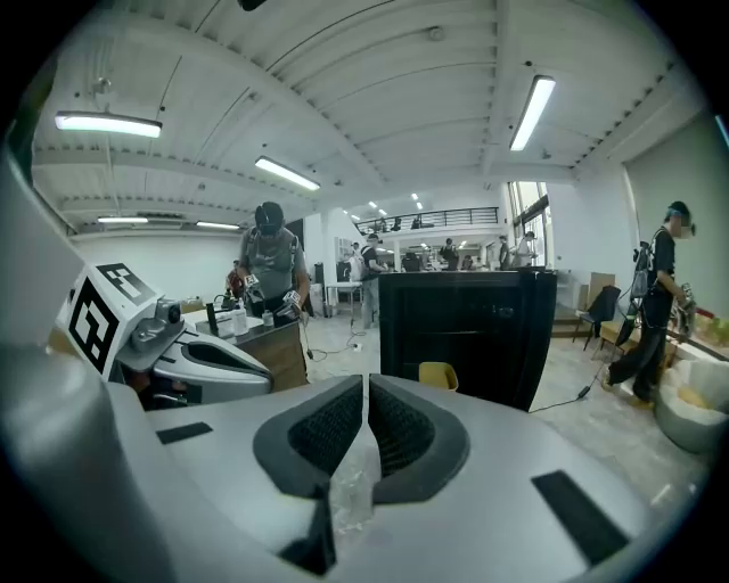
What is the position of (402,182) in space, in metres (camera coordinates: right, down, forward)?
(0.722, -2.117, 3.030)

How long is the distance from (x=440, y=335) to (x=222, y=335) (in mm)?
1075

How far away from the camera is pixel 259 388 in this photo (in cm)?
12.9

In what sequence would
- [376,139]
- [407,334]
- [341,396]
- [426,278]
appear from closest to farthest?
[341,396] < [426,278] < [407,334] < [376,139]

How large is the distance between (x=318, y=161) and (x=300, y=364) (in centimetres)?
287.3

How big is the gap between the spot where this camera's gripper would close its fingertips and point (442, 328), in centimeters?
41.3

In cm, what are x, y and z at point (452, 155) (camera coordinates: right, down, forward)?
(140.9, -219.1, 219.6)

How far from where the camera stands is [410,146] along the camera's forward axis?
2.061 m

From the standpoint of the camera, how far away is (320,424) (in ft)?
0.209

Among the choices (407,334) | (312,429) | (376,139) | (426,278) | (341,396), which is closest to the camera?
(312,429)

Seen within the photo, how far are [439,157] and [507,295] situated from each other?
3.054 m

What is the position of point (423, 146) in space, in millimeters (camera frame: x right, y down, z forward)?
(850, -2140, 2048)

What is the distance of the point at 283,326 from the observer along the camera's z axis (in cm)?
103.0

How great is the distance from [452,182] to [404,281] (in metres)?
3.375

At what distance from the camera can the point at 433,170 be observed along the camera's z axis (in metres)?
2.682

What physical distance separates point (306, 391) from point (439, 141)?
120.24 inches

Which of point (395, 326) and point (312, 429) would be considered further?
point (395, 326)

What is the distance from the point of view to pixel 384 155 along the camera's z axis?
2286 millimetres

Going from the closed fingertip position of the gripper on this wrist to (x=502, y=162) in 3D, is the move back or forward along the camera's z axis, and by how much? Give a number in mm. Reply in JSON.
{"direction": "forward", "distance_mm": 1979}

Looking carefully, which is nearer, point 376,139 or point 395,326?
point 395,326

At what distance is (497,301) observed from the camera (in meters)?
0.382

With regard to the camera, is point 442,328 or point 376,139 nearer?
point 442,328

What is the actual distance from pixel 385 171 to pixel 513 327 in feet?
10.753

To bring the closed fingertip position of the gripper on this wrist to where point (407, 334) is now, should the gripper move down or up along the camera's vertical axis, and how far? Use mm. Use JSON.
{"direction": "down", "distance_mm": 70}

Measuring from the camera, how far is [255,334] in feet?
2.889

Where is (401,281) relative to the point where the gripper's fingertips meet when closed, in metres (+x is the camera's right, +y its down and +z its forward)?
(0.089, -0.073, 0.285)

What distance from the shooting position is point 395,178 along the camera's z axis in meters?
2.979
